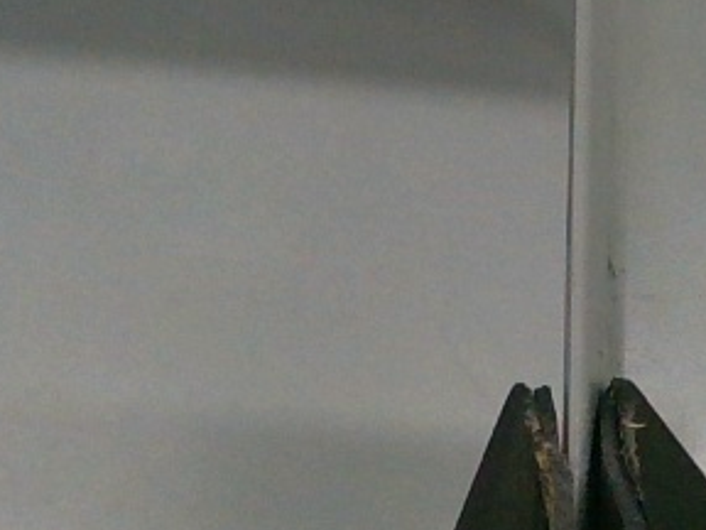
From where this photo was taken, how far away is the surface at (618, 94)? 0.129 metres
What's the camera's distance to the surface at (633, 38)? 0.132 metres
Which has the larger depth value, the surface at (611, 293) or the surface at (501, 447)? the surface at (611, 293)
what depth is the surface at (618, 288) at 0.116 metres
Straight-line distance, the surface at (501, 447) to the surface at (618, 94)? 0.063 metres
What's the spatial distance between the surface at (618, 288) and the surface at (611, 293)? 0.001 metres
